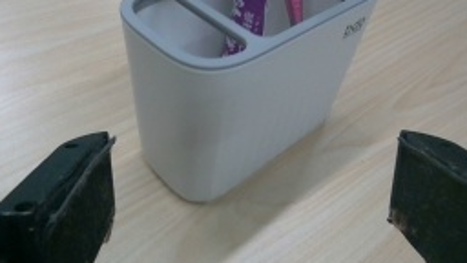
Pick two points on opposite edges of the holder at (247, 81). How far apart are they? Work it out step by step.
Real size ≈ 13.5 cm
Edge pixels: (135, 97), (352, 51)
Size in the image = √((352 - 135)² + (97 - 51)²) = 222 px
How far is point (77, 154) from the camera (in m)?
0.086
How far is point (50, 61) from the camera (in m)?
0.334
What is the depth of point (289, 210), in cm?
25.2
